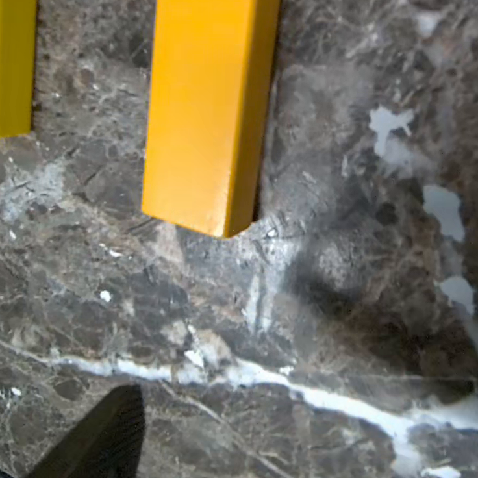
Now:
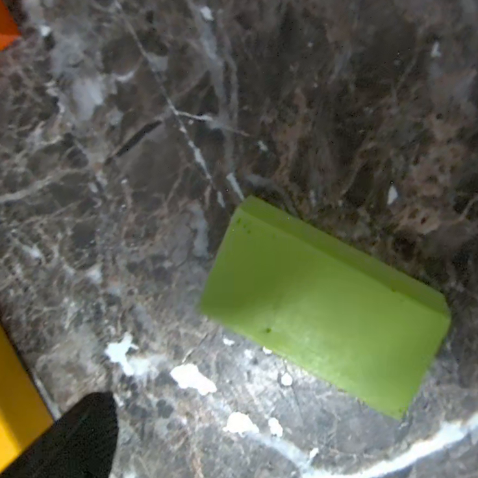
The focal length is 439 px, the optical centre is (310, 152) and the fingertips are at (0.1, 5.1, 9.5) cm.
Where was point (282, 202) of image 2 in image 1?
out of view
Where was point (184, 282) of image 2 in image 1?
out of view
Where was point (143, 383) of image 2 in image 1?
[385, 172]
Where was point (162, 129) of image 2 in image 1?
out of view
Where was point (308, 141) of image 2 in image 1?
out of view
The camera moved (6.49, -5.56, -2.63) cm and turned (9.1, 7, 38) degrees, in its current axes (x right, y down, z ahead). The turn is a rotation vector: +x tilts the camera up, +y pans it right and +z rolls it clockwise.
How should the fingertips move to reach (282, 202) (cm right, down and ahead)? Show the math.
Match in image 1: out of view, so can't triangulate
Depth by eye ≈ 12.6 cm
Right of the camera = (x - centre x) × depth / focal length = (282 - 310) × 12.6 / 439 = -0.8 cm
Down from the camera = (y - centre y) × depth / focal length = (202 - 152) × 12.6 / 439 = 1.4 cm
Offset = (right, down, depth) - fingertips = (-0.8, 1.4, 12.6) - (0.1, 5.1, 9.5) = (-0.9, -3.7, 3.1) cm
Is that point where the fingertips would close? no
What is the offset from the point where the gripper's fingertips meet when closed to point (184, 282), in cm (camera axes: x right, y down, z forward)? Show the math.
Match in image 1: out of view, so can't triangulate
Depth by eye ≈ 13.4 cm
Right of the camera ≈ -3.9 cm
Down from the camera ≈ 3.7 cm
Offset = (right, down, depth) - fingertips = (-3.9, 3.7, 13.4) - (0.1, 5.1, 9.5) = (-4.0, -1.4, 3.9) cm
Is that point where the fingertips would close? no
